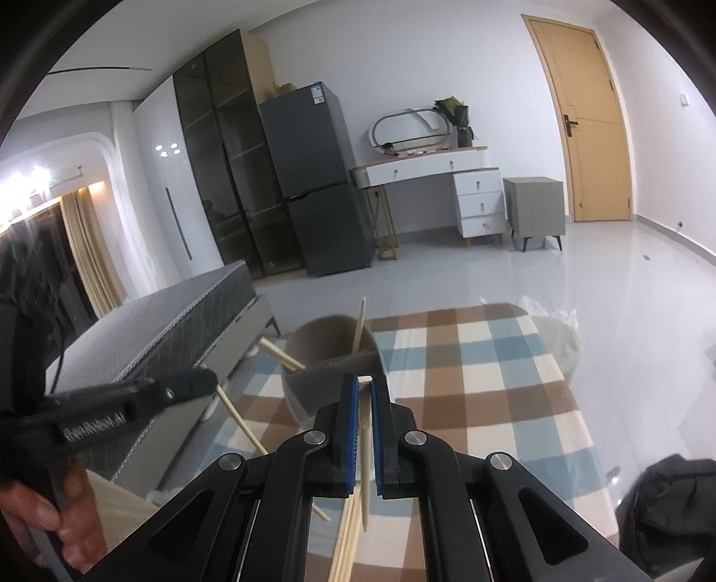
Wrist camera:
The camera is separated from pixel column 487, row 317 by 51.6 centimetres.
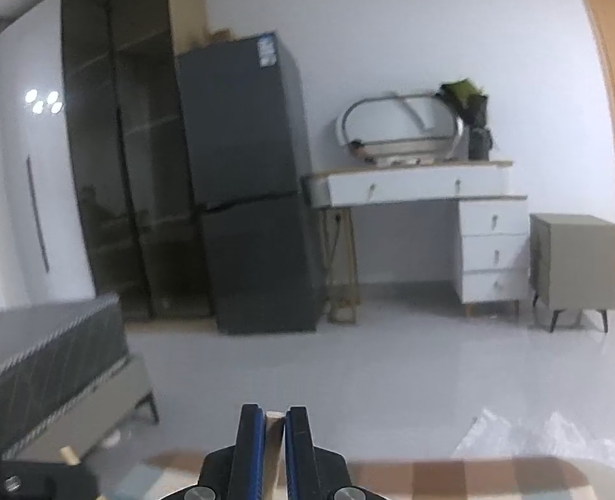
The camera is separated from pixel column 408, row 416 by 106.0 centimetres.
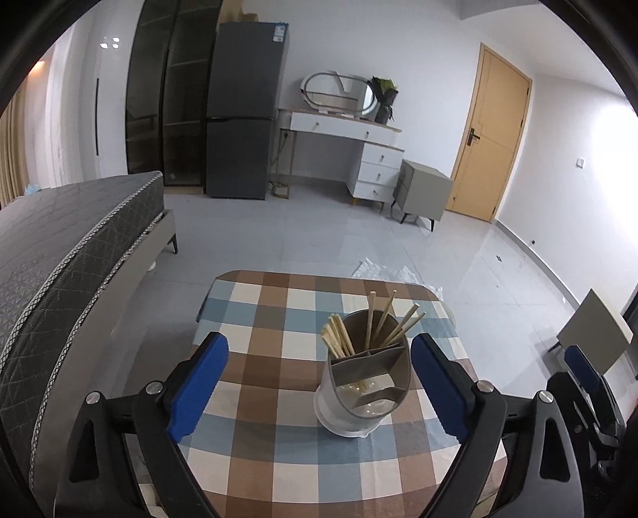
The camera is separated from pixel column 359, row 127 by 152.1 centimetres.
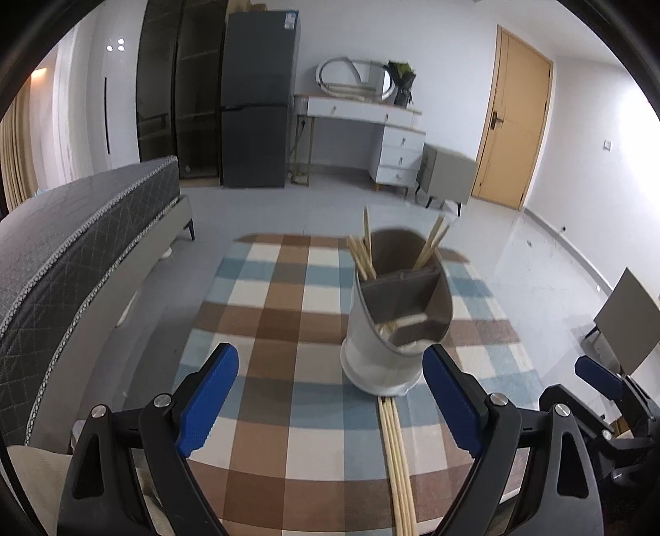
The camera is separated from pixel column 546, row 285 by 117.5 centimetres.
